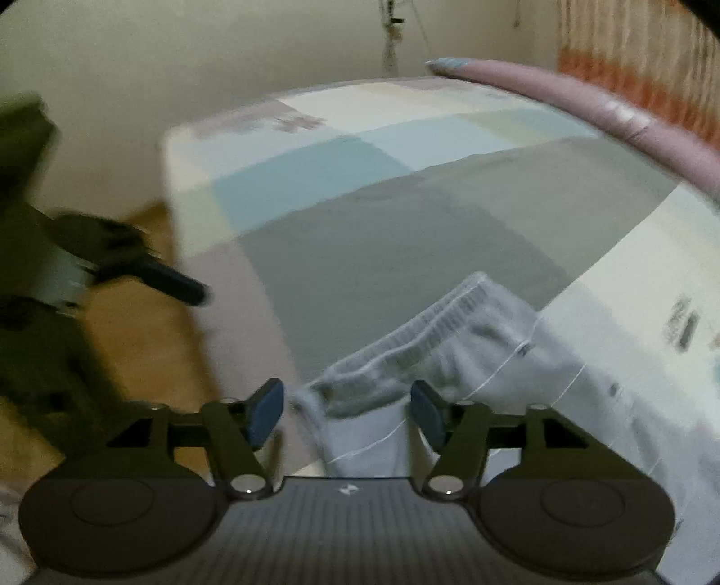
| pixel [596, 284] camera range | 10.0 in. |
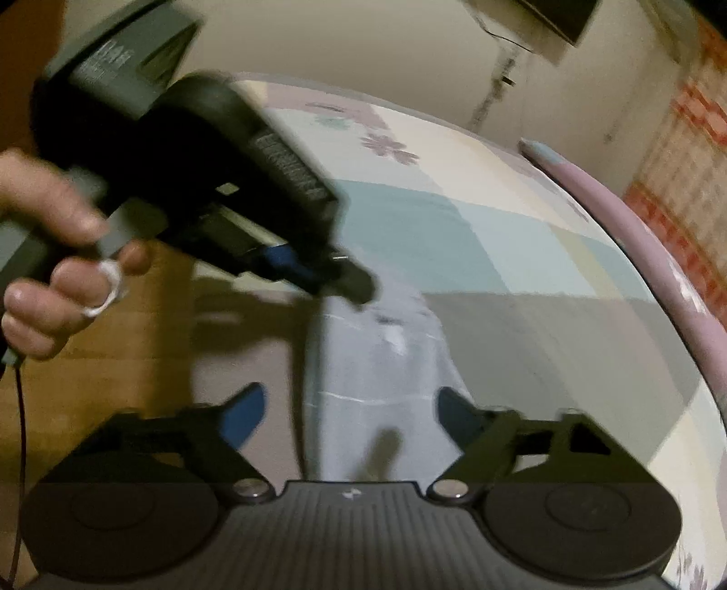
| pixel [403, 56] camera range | 42.0 in. |
